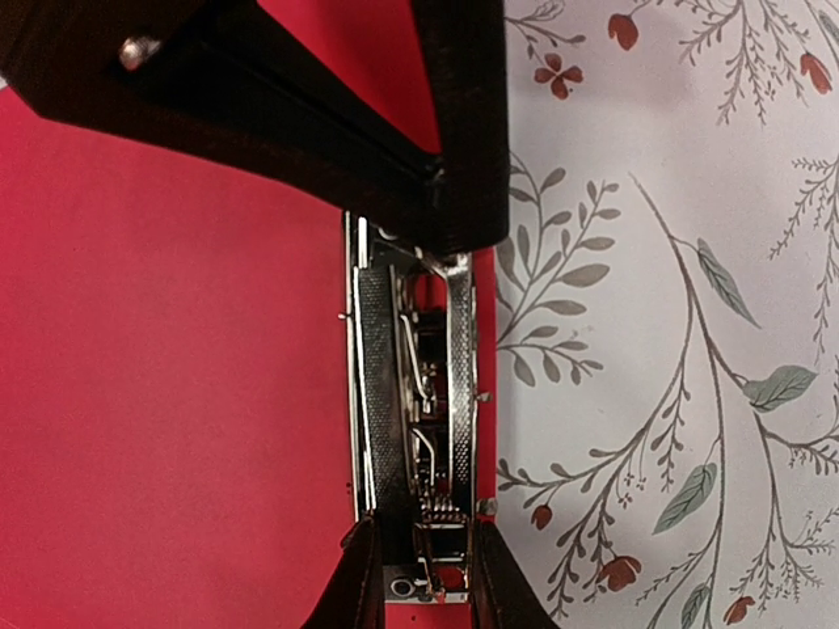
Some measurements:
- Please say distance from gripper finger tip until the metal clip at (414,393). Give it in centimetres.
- It's 3.5 centimetres.
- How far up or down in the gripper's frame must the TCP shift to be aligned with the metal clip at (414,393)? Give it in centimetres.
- It's 3.2 centimetres up in the gripper's frame.
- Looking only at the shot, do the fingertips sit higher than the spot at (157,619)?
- Yes.
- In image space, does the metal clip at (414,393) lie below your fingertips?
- No.
